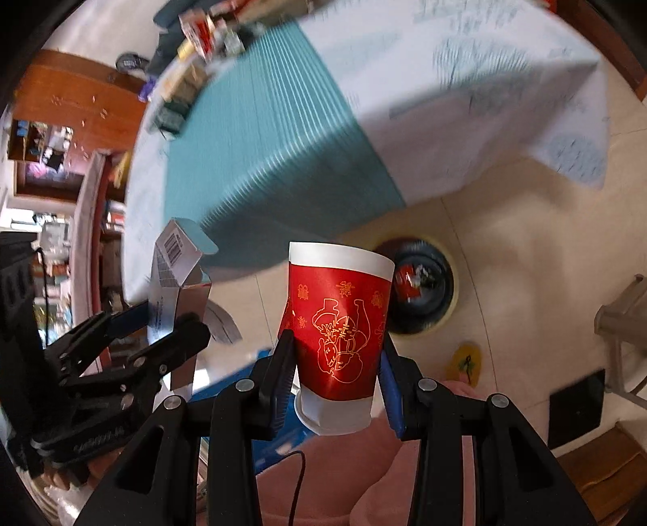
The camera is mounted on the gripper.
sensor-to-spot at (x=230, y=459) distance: 1.8 in
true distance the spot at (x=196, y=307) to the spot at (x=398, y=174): 6.9 in
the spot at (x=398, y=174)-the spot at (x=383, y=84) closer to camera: the spot at (x=383, y=84)
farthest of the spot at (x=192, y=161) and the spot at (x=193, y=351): the spot at (x=192, y=161)
